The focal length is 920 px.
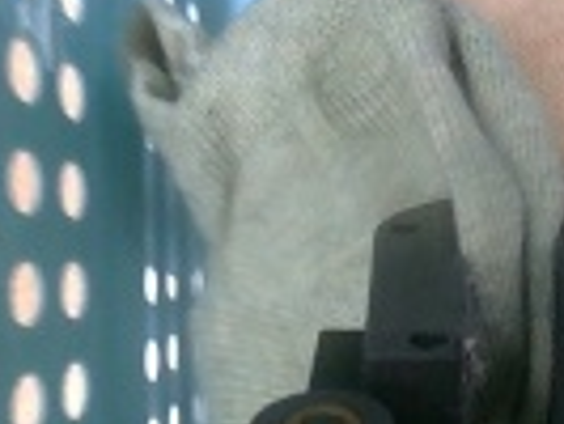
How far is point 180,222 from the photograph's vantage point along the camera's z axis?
161 millimetres

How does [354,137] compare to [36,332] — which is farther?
[36,332]

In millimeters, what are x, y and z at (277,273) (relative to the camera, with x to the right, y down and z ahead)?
(0, 7, 100)

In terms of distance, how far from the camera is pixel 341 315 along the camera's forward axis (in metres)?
0.098

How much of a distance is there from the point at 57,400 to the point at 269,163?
0.184ft

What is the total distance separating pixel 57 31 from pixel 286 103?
53mm

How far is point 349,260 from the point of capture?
3.87 inches

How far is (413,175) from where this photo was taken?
97 mm

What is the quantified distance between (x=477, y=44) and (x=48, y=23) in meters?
0.066

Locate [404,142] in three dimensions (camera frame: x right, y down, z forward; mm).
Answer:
(13, -7, 97)

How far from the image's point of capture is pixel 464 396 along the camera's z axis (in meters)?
0.075

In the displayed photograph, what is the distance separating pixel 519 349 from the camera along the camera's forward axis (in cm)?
9.4

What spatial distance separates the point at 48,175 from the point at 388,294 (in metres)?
0.068

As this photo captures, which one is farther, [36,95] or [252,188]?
[36,95]

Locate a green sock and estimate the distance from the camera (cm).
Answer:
(332,133), 10.0 cm

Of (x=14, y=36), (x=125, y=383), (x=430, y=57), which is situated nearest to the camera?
(x=430, y=57)

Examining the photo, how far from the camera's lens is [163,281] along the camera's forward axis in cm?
16.0

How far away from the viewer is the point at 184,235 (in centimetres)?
16.1
